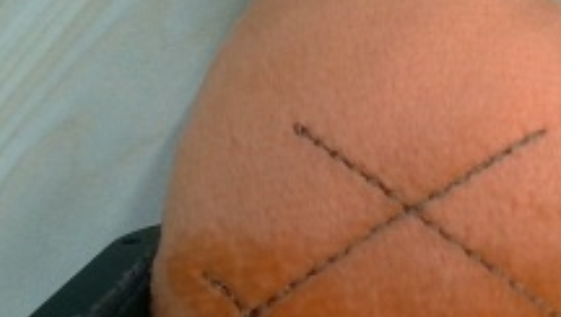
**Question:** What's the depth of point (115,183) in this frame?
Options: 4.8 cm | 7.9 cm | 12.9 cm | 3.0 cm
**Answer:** 12.9 cm

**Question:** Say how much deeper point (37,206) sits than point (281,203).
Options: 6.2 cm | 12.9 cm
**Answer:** 6.2 cm

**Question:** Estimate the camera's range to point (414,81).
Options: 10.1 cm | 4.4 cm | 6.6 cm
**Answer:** 6.6 cm

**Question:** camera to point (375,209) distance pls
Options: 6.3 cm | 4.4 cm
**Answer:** 6.3 cm

